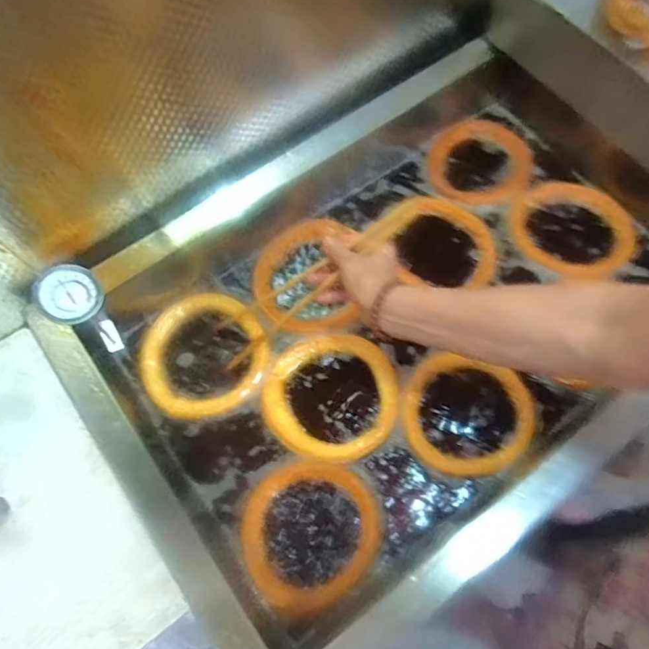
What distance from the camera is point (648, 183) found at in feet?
2.19

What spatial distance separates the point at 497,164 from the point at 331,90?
0.955 ft

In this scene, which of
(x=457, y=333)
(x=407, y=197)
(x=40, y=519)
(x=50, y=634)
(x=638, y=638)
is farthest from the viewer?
(x=407, y=197)

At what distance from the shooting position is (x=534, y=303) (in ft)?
1.30

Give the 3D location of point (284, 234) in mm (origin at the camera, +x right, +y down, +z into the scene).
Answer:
(-57, -134, 774)

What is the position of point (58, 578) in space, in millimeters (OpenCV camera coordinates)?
(-292, 283, 571)

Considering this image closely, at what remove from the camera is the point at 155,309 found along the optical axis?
0.75 metres

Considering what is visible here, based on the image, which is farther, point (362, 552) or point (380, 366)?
point (380, 366)

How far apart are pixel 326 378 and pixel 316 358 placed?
0.03 metres

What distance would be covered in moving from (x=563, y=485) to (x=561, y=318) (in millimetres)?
312

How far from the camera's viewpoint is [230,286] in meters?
0.77

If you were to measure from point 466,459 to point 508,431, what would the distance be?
6.8 cm

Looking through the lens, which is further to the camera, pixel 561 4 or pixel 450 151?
pixel 561 4

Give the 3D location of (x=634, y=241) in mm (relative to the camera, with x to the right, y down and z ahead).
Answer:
(461, -123, 697)

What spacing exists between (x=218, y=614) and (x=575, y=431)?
462 millimetres

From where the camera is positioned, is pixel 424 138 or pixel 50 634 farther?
pixel 424 138

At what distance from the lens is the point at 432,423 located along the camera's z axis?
64.8 cm

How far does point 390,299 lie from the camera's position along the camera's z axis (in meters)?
0.48

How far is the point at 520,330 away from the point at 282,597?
0.41 meters

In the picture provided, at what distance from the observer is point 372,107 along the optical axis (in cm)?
83.4

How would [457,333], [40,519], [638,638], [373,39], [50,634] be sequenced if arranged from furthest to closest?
[373,39] → [40,519] → [50,634] → [457,333] → [638,638]

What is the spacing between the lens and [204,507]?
2.046 ft

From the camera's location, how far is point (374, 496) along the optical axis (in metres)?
0.61
